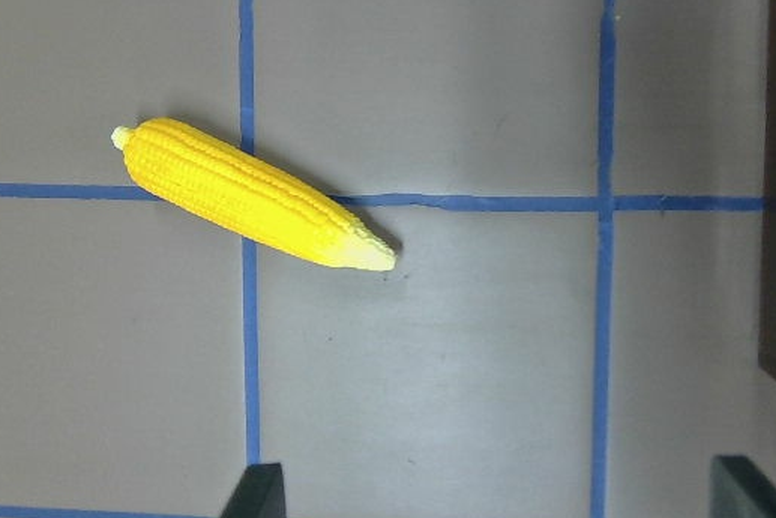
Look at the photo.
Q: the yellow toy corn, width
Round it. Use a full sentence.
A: The width of the yellow toy corn is 5 centimeters.
